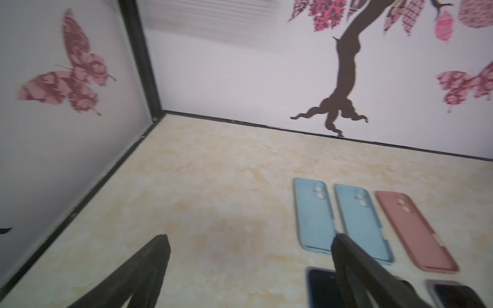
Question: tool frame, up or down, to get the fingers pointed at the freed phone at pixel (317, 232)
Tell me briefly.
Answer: You'd move down.

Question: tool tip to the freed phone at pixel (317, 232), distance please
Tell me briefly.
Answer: Approximately 28.2 cm.

